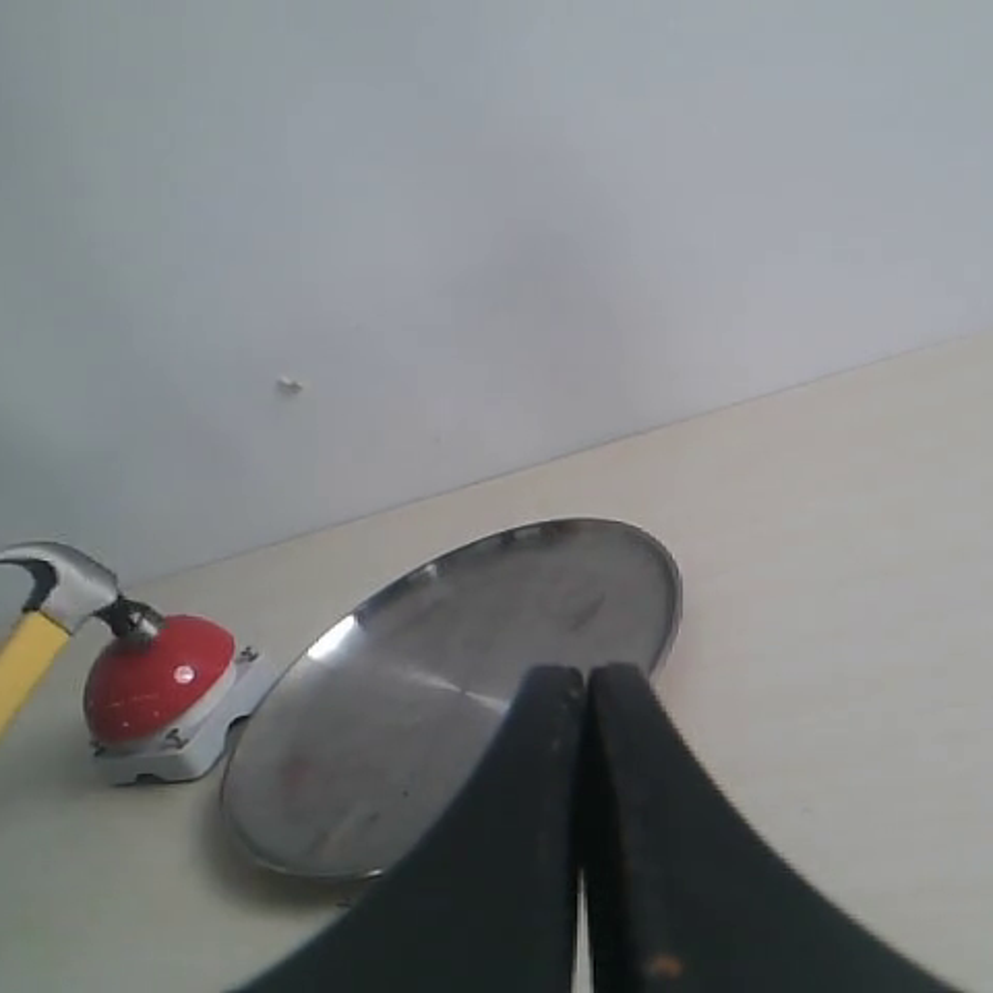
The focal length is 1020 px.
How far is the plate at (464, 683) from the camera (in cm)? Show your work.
Real size ≈ 25.4 cm
Opposite edges: (239, 836), (645, 533)
Size in the image = √((645 − 239)² + (836 − 533)²) = 507 px
Distance = focal length × real size / size in the image = 1020 × 25.4 / 507 = 51.1 cm
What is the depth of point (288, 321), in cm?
73.4
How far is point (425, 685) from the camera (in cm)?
55.6
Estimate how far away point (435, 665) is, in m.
0.569
